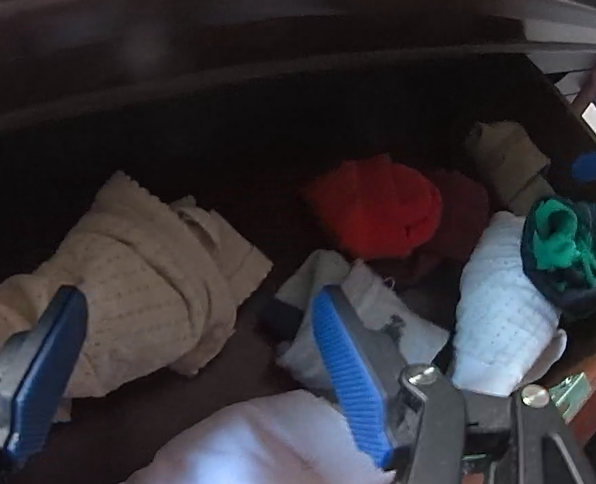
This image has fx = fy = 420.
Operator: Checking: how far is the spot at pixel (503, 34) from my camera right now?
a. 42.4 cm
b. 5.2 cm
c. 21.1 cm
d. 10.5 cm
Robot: c.
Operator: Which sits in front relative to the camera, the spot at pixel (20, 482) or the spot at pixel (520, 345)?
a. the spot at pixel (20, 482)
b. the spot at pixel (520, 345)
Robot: a.
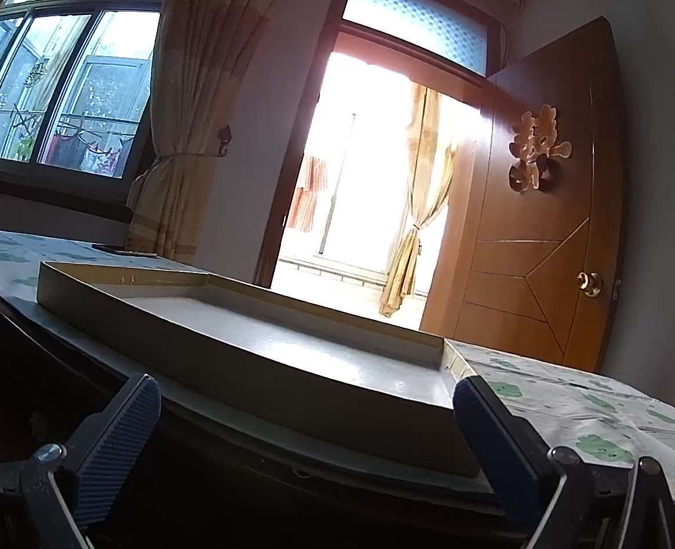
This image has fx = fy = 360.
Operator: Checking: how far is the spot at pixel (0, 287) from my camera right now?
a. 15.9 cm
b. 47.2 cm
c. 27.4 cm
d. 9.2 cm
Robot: a.
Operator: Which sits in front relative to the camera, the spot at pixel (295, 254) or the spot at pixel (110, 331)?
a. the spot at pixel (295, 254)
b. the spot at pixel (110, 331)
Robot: b.
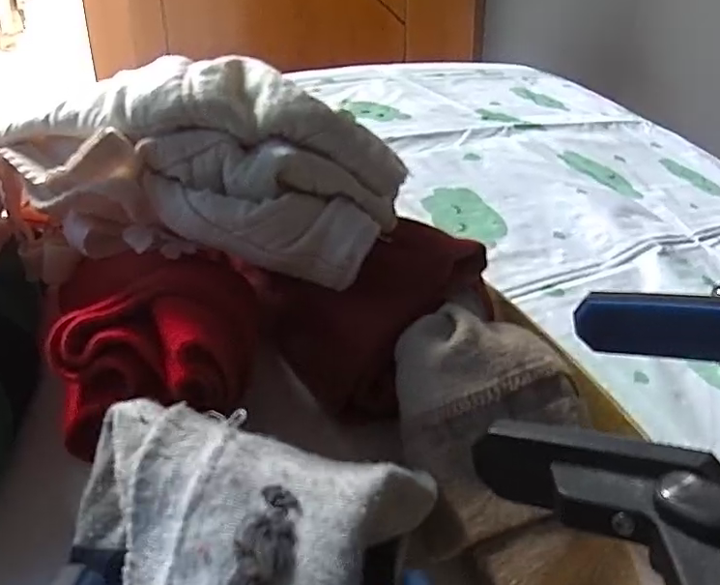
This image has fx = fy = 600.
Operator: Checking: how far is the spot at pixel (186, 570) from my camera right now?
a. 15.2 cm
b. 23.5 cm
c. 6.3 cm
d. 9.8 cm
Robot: d.
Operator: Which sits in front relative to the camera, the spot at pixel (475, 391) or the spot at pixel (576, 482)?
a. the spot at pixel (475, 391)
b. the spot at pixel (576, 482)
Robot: b.
